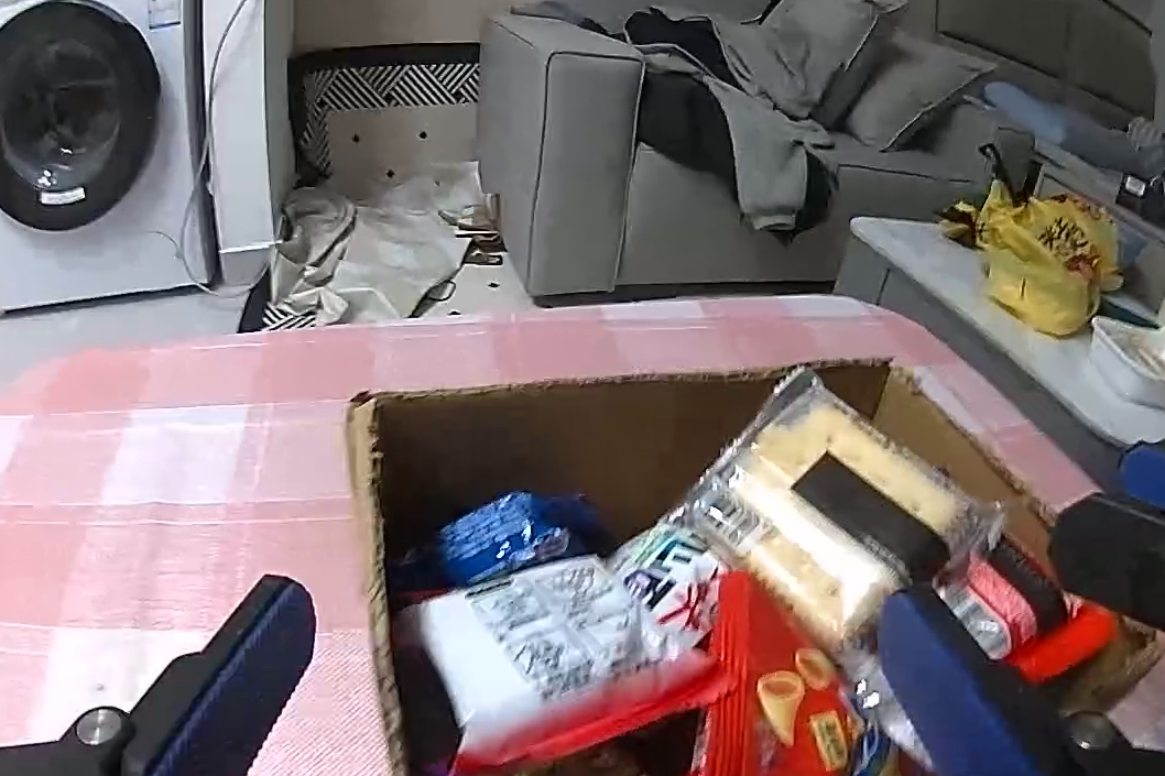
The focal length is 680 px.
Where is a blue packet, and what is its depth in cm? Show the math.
Location: (525, 529)
Edge pixels: (434, 554), (593, 512)
Apparent span = √((593 - 434)² + (554 - 512)²) = 164 px
True span ≈ 6.4 cm
Distance = focal length × true span / apparent span = 680 × 6.4 / 164 = 26.5 cm
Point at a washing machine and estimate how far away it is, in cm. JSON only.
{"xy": [73, 22], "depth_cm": 137.3}
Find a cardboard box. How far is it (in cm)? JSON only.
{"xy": [629, 445], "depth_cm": 27.6}
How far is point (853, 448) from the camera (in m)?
0.25
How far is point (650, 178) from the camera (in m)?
1.91
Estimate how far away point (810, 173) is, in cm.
198.6
